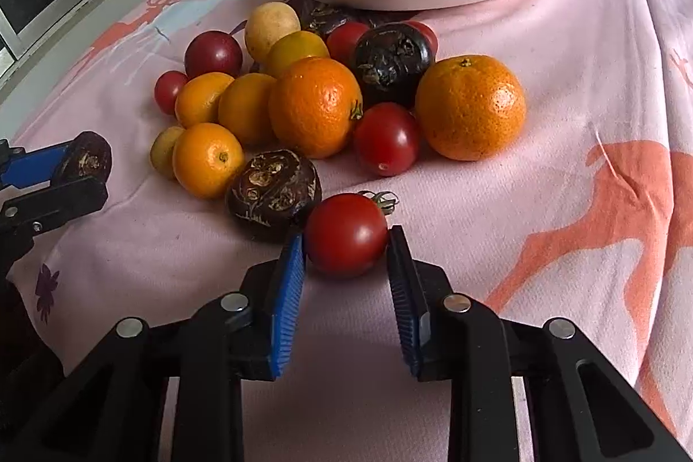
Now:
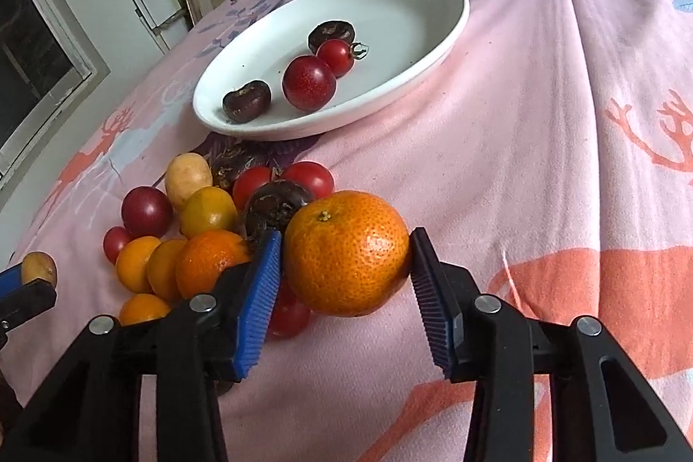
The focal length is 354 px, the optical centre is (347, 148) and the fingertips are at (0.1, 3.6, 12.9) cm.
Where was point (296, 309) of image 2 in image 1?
[414, 140]
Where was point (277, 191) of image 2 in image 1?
[399, 29]
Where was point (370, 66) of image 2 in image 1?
out of view
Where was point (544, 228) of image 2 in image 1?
[628, 120]
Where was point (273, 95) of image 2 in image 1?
out of view
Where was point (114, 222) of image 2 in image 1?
[168, 69]
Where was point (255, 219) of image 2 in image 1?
[372, 52]
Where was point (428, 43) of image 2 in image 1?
out of view
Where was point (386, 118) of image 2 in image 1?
[478, 13]
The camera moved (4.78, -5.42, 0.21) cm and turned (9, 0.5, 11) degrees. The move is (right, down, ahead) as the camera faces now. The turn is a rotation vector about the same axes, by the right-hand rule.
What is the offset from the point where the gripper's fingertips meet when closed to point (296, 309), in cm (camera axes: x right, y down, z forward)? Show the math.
Same point in image 1: (414, 140)
Lens distortion: too large to triangulate
Estimated depth ≈ 13.8 cm
Right of the camera ≈ -2.1 cm
Down from the camera ≈ 6.8 cm
From the fingertips = (right, down, depth) - fingertips = (-2.1, 6.8, 13.8) - (0.1, 3.6, 12.9) = (-2.2, 3.2, 0.9) cm
If I closed now, would that point be between the fingertips? no
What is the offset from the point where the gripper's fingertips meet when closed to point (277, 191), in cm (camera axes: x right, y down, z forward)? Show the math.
Same point in image 1: (399, 29)
Lens distortion: small
With the camera's turn undone = (399, 29) rotated by (-9, -0.5, -11) degrees = (376, 81)
Shift in y = 81 - 191 = -110 px
Pixels from centre = 81 - 148 = -67 px
Depth = (focal length * move down - pixels from centre * move ahead) / shift = (354 * (-5.42) - (-67) * 0.21) / (-110) = (-1918.68 - (-14.07)) / (-110) = -1904.61 / (-110) = 17.3 cm
Right of the camera = (x - centre x) * depth / focal length = (277 - 347) * 17.3 / 354 = -3.4 cm
Down from the camera = (y - centre y) * depth / focal length = (191 - 148) * 17.3 / 354 = 2.1 cm
From the fingertips = (right, down, depth) - fingertips = (-3.4, 2.1, 17.3) - (0.1, 3.6, 12.9) = (-3.5, -1.5, 4.4) cm
If I closed now, would that point be between the fingertips? no
